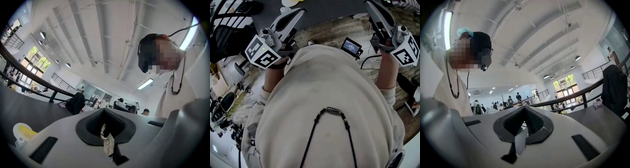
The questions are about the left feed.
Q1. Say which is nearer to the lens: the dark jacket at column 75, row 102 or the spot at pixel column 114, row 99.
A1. The dark jacket at column 75, row 102

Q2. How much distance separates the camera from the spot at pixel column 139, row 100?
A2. About 3.85 m

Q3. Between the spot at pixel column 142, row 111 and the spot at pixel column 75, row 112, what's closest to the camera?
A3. The spot at pixel column 75, row 112

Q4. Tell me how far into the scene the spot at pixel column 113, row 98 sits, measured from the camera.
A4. About 4.34 m

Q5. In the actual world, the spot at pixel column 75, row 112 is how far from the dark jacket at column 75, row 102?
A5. About 0.21 m

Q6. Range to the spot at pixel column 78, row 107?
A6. About 0.92 m

